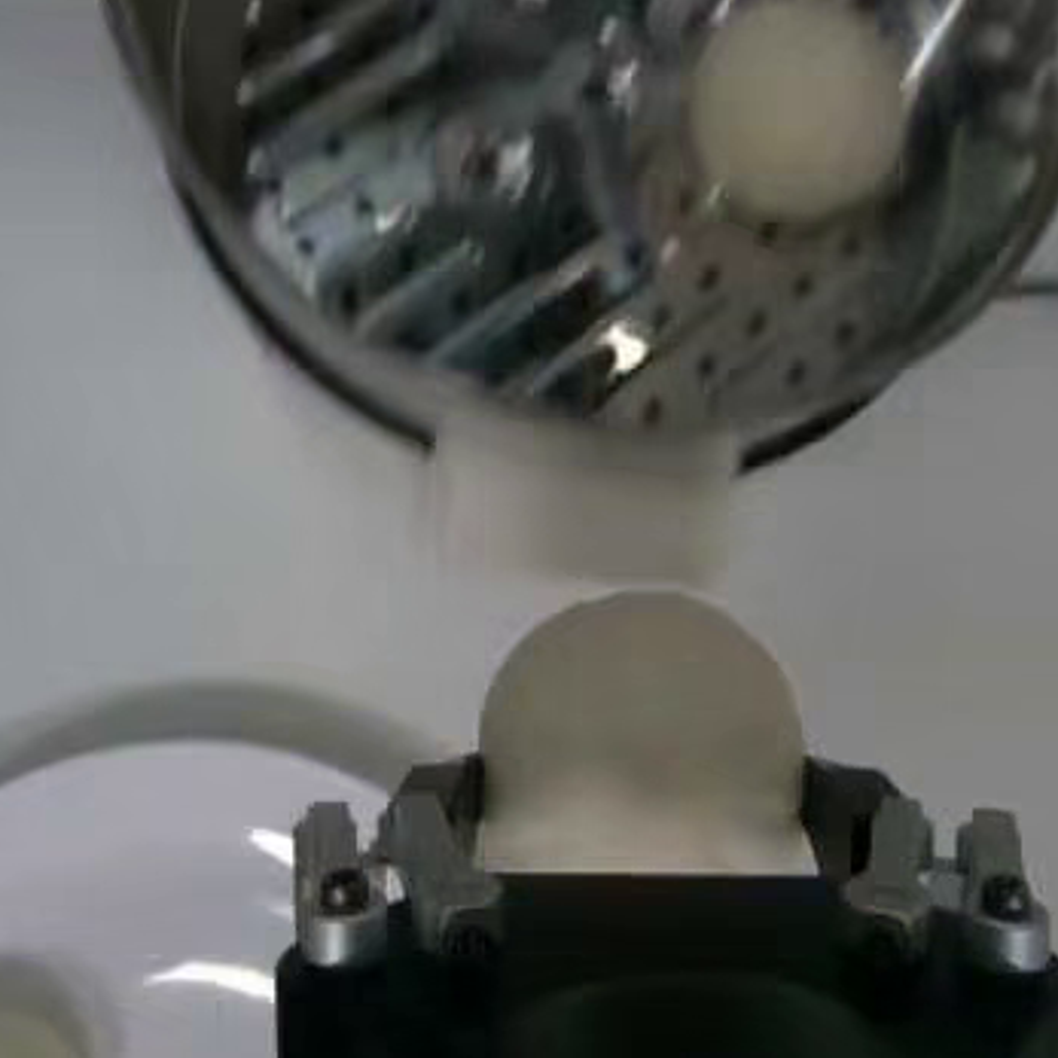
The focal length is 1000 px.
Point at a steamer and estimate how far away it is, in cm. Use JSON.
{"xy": [522, 208], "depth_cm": 34.5}
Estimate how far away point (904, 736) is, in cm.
48.6
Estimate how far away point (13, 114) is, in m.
0.47
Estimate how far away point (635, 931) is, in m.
0.15
